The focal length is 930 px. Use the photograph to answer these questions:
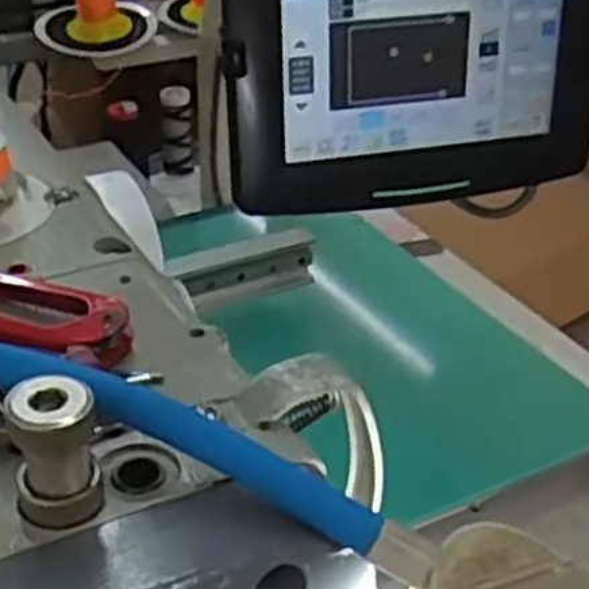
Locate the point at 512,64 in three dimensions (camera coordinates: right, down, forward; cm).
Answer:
(11.6, -12.1, 51.8)

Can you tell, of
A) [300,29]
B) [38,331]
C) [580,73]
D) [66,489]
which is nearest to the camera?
[66,489]

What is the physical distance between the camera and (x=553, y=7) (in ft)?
1.680

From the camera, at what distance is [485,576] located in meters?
0.180

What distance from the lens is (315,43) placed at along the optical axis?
18.84 inches

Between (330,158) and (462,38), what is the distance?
0.091 m

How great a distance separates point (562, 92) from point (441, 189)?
8.7 cm

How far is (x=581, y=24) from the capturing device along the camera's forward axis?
0.526 meters

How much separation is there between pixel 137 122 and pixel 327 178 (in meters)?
0.593

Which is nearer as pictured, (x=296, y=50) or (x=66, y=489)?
(x=66, y=489)

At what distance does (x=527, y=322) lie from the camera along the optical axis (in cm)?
90.7

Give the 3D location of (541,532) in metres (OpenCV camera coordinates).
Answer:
(0.151, 0.146, 0.560)

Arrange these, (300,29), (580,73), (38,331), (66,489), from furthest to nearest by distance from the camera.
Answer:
(580,73) > (300,29) > (38,331) > (66,489)

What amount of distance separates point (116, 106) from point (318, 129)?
0.602m

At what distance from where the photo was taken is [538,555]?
18.6cm

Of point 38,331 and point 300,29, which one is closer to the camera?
point 38,331

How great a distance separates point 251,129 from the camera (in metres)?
0.493

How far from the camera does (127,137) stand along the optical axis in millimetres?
1059

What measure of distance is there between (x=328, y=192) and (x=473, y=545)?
34.7 cm

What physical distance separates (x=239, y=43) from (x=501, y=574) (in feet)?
1.144

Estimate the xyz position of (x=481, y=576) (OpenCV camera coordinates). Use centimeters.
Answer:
(3.7, 5.6, 18.0)

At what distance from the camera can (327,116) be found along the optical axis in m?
0.494
